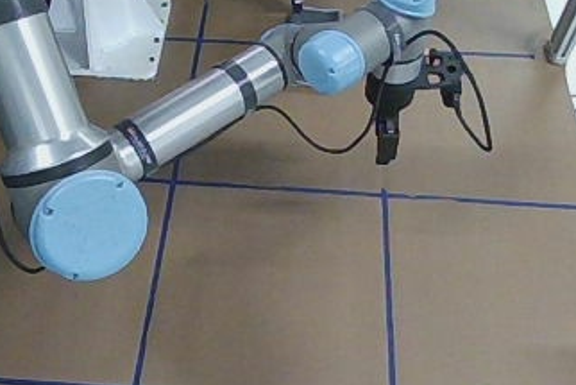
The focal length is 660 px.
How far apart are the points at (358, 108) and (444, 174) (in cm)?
22.6
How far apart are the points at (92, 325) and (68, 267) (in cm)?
46.4
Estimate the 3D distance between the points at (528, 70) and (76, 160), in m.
1.13
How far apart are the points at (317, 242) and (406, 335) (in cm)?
22.5
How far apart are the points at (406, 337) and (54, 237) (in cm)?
64.5
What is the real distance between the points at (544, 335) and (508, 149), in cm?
39.6
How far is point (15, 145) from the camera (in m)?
0.65
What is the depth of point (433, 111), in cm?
135.8
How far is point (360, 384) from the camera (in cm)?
103.0
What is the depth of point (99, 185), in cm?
64.0
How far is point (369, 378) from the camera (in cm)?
103.4
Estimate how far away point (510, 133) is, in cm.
132.7
